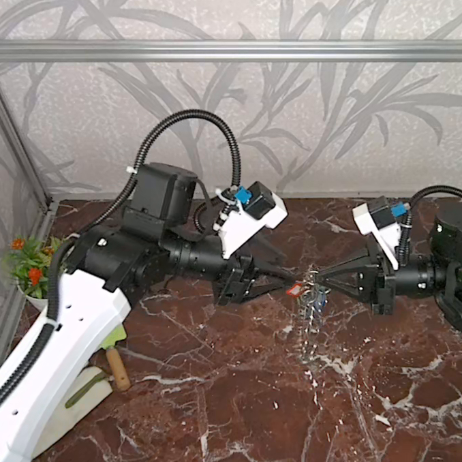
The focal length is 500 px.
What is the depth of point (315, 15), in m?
0.948
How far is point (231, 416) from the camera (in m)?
0.894
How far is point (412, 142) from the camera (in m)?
1.178
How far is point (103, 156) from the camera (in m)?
1.196
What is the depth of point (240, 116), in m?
1.118
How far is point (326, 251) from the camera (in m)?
1.143
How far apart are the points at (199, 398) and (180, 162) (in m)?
0.573
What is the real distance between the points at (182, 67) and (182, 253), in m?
0.573
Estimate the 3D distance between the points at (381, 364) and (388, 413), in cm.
9.8
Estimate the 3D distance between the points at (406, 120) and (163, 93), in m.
0.539
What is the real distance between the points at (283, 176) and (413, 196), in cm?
59.8
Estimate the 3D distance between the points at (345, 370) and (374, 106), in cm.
56.8
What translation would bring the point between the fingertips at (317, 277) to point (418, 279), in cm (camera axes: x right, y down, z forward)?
13.0, 0.0, -4.0
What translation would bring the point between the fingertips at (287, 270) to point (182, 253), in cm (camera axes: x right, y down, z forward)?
-12.7, -2.5, -7.9
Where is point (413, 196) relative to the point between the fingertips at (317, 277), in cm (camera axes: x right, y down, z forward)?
12.6, -11.1, -3.4
